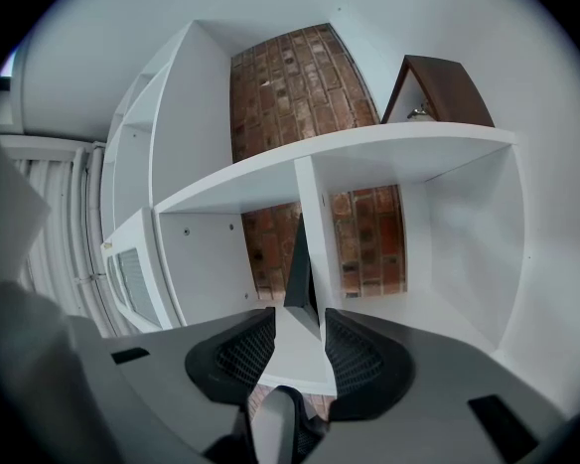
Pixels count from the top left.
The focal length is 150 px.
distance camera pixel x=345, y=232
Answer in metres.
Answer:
around 0.397 m
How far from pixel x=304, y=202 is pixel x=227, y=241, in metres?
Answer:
around 0.278 m
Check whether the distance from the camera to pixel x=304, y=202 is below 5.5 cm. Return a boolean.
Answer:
false
